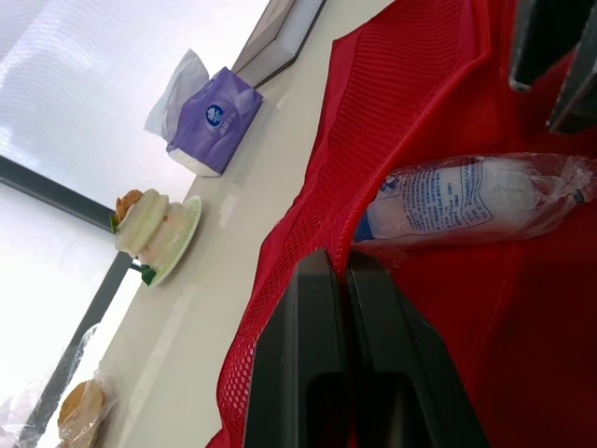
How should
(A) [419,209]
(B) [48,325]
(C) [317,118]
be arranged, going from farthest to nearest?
(B) [48,325], (C) [317,118], (A) [419,209]

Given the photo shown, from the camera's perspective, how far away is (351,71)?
0.689ft

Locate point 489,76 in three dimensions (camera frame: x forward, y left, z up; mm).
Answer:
(138, -71, 56)

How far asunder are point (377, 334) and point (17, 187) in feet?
2.40

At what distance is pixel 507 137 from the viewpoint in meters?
0.14

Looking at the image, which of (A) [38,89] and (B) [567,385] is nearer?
(B) [567,385]

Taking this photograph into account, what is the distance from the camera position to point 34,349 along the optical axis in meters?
0.57

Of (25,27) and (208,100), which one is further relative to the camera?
(25,27)

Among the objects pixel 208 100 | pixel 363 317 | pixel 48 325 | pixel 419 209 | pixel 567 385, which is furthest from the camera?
pixel 48 325

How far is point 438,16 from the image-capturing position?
18.8 cm

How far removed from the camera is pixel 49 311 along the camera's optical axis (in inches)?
23.24

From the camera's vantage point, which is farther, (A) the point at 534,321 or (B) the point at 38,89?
(B) the point at 38,89

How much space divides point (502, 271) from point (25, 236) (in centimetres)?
70.5

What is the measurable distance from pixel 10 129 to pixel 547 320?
77.3 cm

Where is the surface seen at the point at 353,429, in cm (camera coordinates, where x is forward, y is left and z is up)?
(6.6, -0.9, -3.7)

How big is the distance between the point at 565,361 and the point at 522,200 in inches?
1.98

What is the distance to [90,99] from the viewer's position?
0.66 meters

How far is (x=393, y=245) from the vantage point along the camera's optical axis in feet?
0.47

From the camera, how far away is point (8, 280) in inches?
22.56

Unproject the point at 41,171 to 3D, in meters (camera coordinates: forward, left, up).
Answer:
(0.625, 0.451, 0.092)

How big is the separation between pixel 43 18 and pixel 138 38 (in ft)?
0.49

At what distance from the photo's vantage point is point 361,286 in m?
0.07

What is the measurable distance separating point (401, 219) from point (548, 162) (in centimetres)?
5.2
